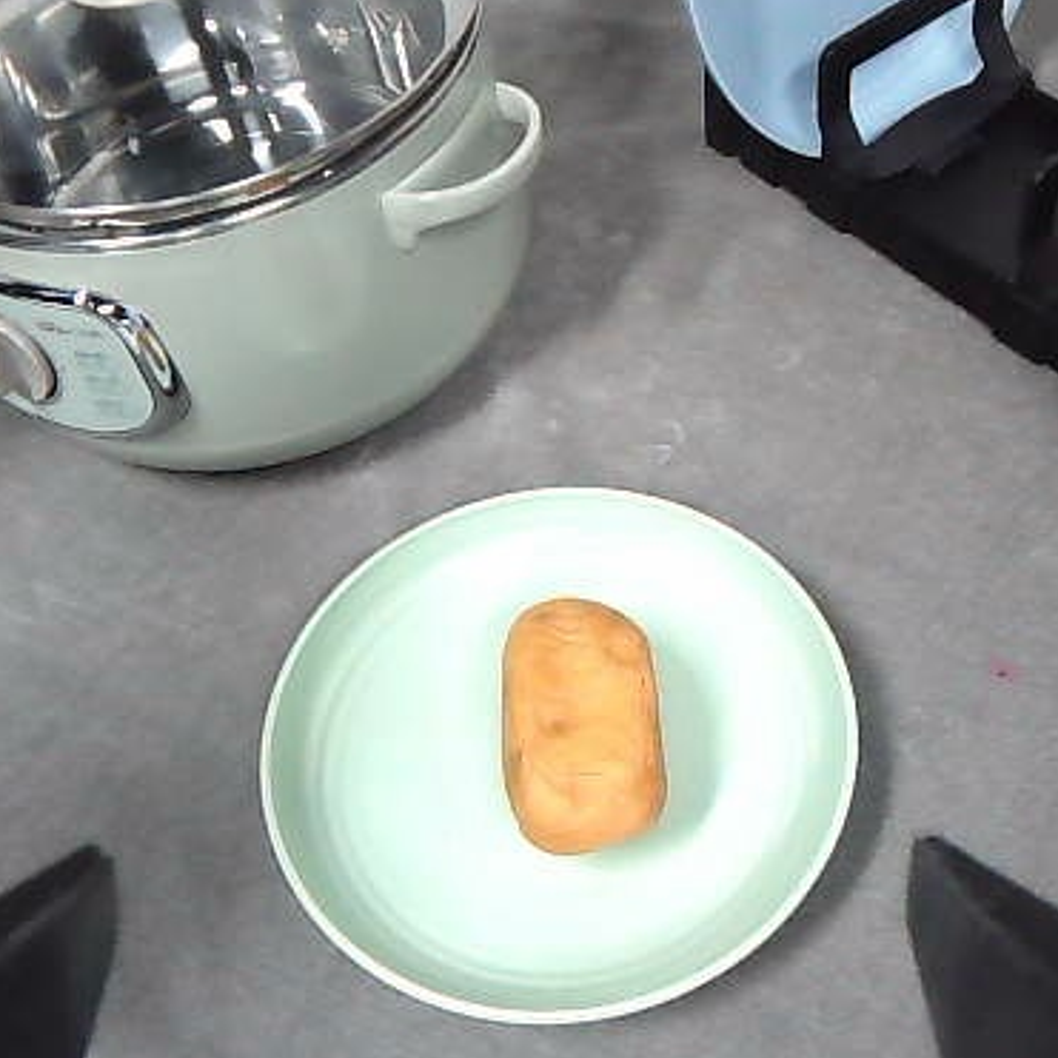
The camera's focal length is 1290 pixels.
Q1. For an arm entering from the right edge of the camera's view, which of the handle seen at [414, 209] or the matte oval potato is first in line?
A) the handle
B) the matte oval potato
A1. B)

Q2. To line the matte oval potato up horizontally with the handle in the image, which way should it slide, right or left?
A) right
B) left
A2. B)

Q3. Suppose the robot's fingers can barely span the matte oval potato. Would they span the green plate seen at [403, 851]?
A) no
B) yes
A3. A)

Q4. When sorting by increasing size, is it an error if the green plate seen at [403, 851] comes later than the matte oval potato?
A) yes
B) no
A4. B)

